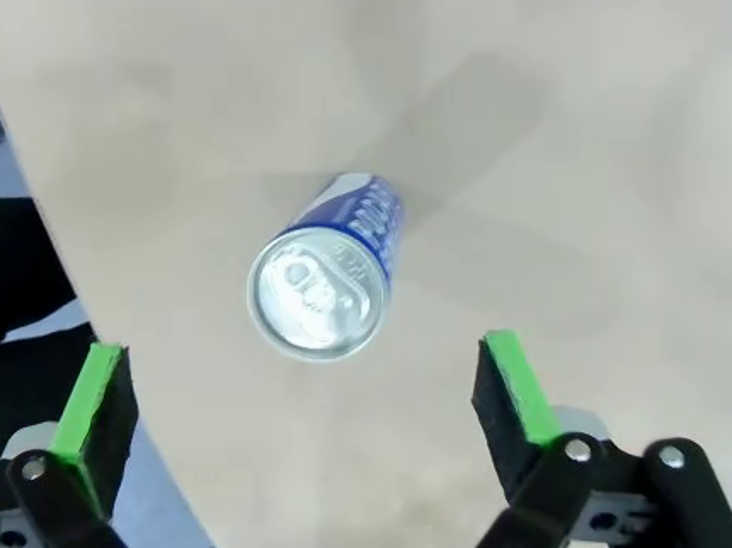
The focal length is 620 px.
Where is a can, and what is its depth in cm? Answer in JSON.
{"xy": [320, 278], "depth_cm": 22.5}
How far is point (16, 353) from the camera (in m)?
0.652
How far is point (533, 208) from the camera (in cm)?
32.8
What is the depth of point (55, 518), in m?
0.079
